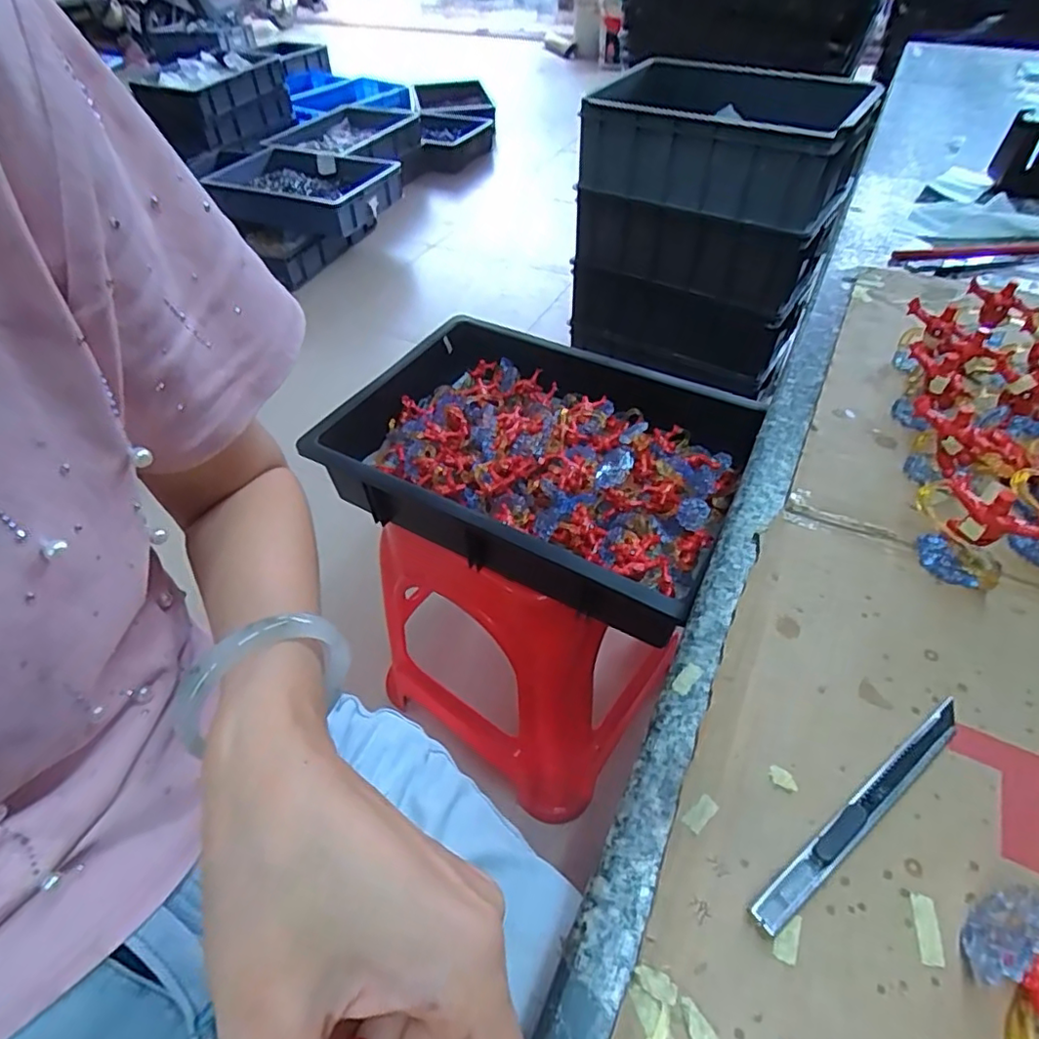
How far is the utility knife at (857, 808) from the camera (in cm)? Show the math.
Edge pixels: (954, 711), (758, 926)
Physical span across the line of sight ≈ 11.5 cm
Span in the image = √((954 − 758)² + (926 − 711)²) = 291 px
Focal length ≈ 590 px
Depth = focal length × physical span / span in the image = 590 × 11.5 / 291 = 23.3 cm
